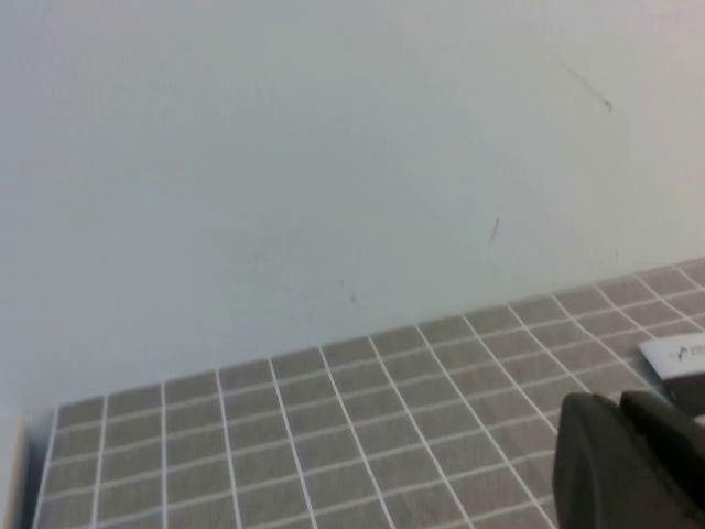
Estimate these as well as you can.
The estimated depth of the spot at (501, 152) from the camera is 633 mm.
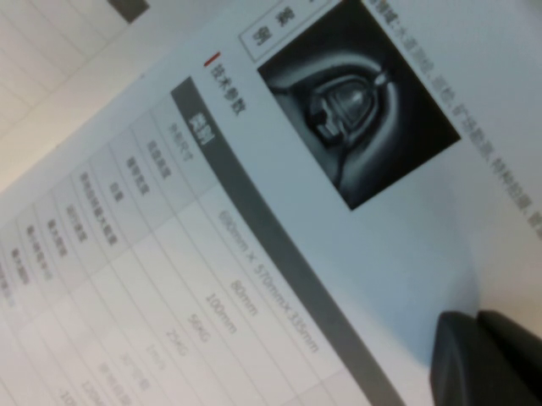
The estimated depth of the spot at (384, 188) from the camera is 119 mm.
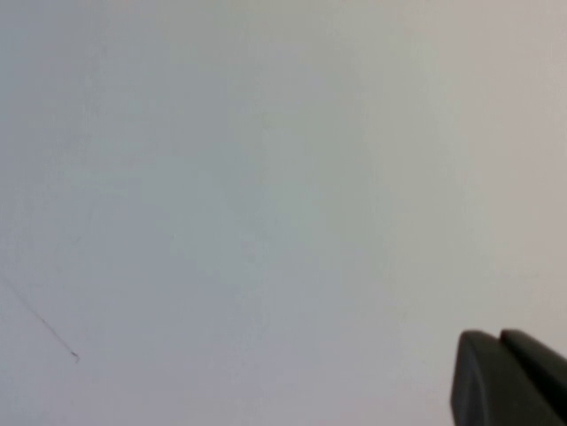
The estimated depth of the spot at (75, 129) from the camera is 444 mm.
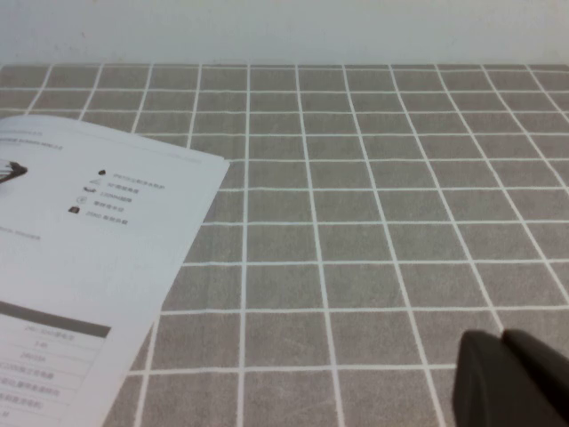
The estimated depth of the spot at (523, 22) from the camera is 539 mm.
